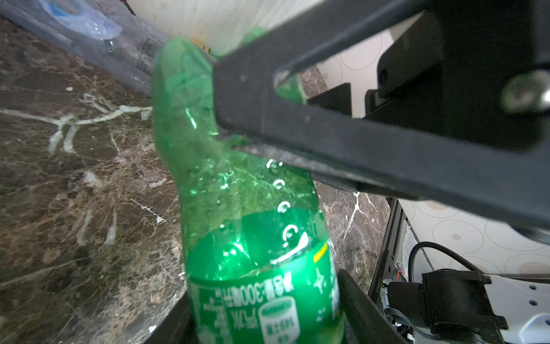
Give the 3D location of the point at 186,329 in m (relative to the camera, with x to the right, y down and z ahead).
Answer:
(-0.031, 0.052, 0.068)

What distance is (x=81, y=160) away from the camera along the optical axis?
15.4cm

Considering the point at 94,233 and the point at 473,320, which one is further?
the point at 473,320

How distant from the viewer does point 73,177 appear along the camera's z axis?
0.485ft

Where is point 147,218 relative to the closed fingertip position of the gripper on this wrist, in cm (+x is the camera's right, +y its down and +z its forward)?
(-11.0, -1.2, 7.6)

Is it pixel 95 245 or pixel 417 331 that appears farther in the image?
pixel 417 331

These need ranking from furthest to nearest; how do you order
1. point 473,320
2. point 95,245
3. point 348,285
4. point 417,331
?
point 417,331
point 473,320
point 95,245
point 348,285

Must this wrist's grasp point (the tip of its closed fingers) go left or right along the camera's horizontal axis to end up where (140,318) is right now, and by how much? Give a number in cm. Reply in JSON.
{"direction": "left", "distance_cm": 10.1}

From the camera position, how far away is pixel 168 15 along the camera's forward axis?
204 millimetres

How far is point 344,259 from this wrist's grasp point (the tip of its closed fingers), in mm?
283

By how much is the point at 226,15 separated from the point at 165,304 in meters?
0.257

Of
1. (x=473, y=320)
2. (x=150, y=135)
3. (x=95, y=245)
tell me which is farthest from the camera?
(x=473, y=320)

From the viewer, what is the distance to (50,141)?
146mm

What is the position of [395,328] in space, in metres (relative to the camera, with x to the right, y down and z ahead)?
(0.039, 0.046, 0.061)

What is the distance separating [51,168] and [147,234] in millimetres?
81

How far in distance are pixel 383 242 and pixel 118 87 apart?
20.94 inches

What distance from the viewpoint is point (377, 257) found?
0.408 m

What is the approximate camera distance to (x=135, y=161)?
0.582 feet

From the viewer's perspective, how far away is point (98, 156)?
16.1 centimetres

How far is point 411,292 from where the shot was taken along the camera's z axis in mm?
323

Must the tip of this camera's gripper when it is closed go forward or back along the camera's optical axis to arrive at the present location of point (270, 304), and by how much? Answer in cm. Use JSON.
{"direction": "back", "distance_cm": 4.0}

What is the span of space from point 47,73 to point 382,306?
0.520m

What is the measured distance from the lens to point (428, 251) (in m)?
0.598

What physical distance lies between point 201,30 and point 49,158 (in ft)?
0.571

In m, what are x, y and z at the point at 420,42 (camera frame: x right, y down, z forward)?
(0.059, -0.048, 0.077)

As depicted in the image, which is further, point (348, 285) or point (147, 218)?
point (147, 218)

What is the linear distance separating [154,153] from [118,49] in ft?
0.275
